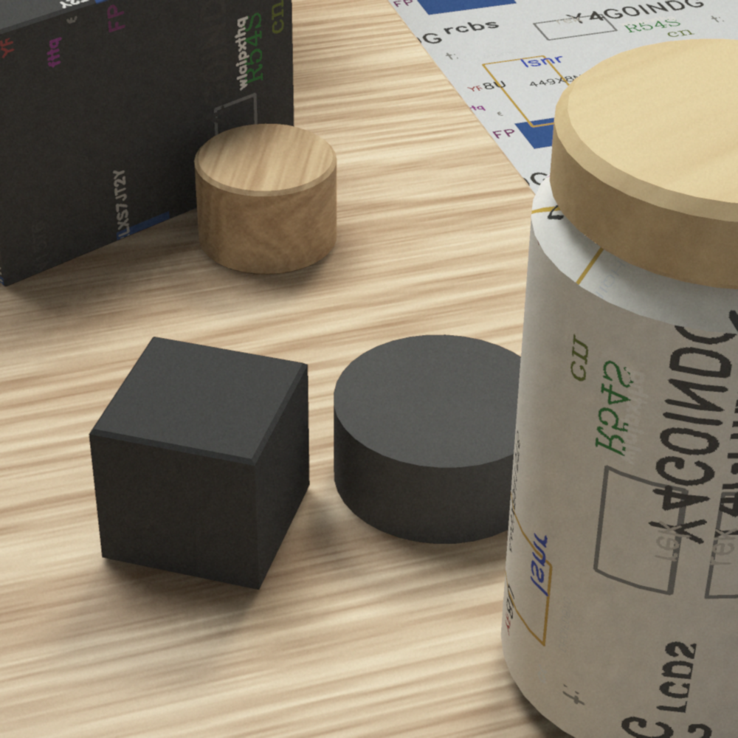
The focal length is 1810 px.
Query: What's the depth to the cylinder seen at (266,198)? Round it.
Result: Around 0.45 meters
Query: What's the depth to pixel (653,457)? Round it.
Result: Around 0.29 meters
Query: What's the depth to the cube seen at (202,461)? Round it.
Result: Around 0.36 meters
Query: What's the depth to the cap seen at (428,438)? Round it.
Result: Around 0.38 meters
